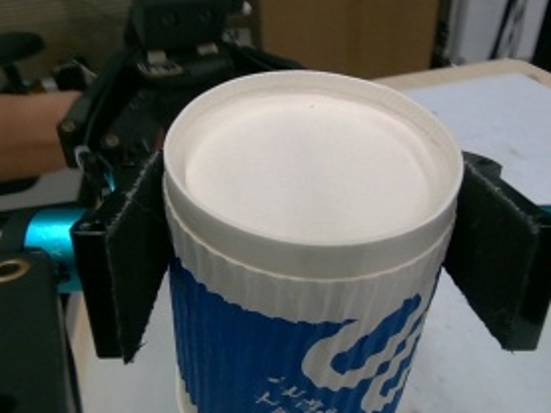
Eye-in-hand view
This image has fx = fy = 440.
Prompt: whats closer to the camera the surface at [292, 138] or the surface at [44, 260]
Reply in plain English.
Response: The surface at [44, 260], by the look of it.

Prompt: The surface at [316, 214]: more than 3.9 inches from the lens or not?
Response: nope

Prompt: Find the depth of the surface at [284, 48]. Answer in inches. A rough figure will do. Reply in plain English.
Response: Roughly 71 inches.

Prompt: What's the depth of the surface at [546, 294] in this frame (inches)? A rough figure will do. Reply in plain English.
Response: I'd estimate 3 inches.

